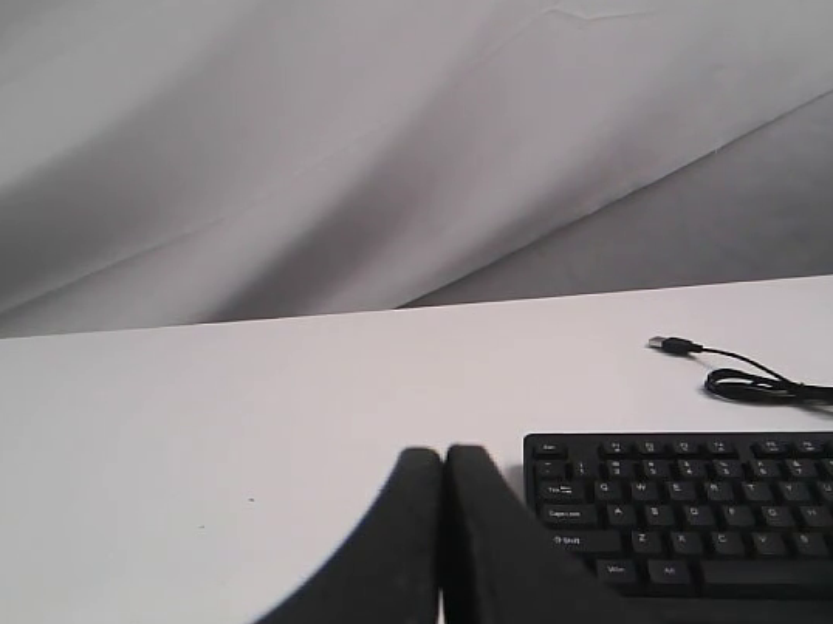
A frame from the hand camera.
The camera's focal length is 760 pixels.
<question>If the gripper were to line up with the keyboard seen at (717,511), would it shift left or right? Tell me briefly.</question>
<answer>That's right.</answer>
<question>Estimate the camera's range to the keyboard seen at (717,511). (in metres) Tell me briefly.</question>
<answer>0.375 meters or so.</answer>
